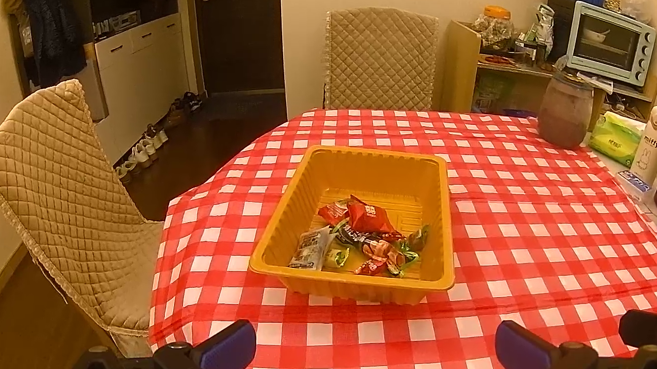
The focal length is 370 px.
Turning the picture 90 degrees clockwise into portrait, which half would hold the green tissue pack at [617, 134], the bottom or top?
bottom

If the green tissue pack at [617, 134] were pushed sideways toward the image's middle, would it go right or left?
left

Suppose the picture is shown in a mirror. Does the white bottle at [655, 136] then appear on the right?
no

